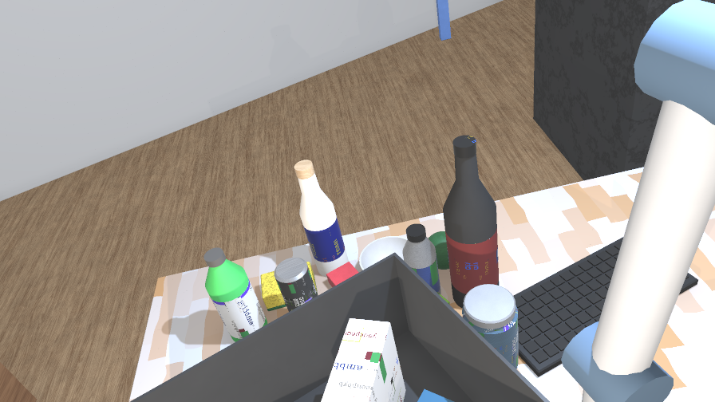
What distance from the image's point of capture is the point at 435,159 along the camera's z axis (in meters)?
2.80

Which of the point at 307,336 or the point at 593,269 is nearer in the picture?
the point at 307,336

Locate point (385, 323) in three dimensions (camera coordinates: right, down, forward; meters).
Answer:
(0.036, 0.155, 0.682)

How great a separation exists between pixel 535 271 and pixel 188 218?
222.8 centimetres

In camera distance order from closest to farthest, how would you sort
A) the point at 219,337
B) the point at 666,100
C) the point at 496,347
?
the point at 666,100
the point at 496,347
the point at 219,337

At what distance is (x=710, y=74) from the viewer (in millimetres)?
342

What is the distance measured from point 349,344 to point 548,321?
12.86 inches

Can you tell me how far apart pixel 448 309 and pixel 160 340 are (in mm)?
545

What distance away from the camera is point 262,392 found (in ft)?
2.47

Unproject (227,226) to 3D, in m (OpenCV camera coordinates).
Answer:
(-0.643, 0.129, 2.681)

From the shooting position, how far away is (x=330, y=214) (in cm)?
91.1

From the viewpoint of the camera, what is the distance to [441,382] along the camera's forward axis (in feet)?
2.55

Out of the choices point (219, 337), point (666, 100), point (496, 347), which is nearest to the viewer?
point (666, 100)

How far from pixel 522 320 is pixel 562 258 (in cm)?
16.5

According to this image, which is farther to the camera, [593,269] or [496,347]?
[593,269]

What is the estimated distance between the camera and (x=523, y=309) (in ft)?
2.73

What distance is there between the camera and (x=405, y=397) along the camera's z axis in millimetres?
768

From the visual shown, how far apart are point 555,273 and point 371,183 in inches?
74.31

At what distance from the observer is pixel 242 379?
720 mm

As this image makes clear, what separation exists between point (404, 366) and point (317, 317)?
16.9 centimetres

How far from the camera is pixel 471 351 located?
666mm

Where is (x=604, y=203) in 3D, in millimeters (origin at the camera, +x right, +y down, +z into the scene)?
(459, 5, 1005)

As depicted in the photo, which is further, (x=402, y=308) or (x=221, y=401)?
(x=402, y=308)
